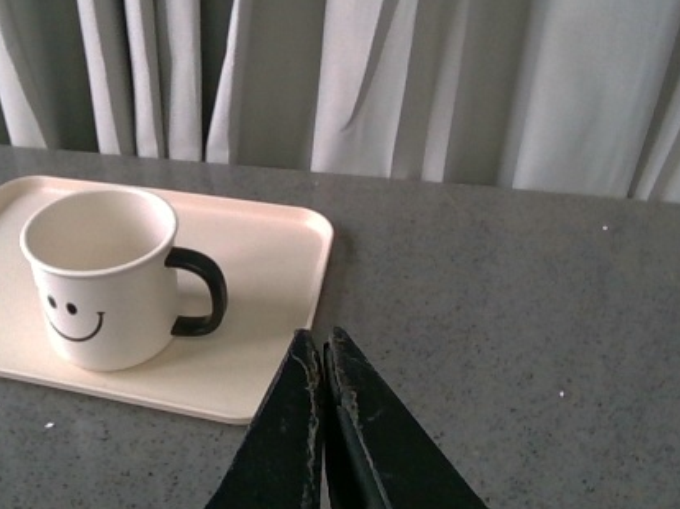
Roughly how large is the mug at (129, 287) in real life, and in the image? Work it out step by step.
Real size ≈ 11.6 cm
Edge pixels: (97, 191), (152, 356)
Apparent size = √((152 - 97)² + (356 - 191)²) = 174 px
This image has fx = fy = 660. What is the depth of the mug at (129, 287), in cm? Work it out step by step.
Distance from the camera = focal length · real size / apparent size = 660 · 11.6 / 174 = 44.0 cm
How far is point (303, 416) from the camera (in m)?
0.08
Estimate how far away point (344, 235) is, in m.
0.55
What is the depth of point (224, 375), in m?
0.41
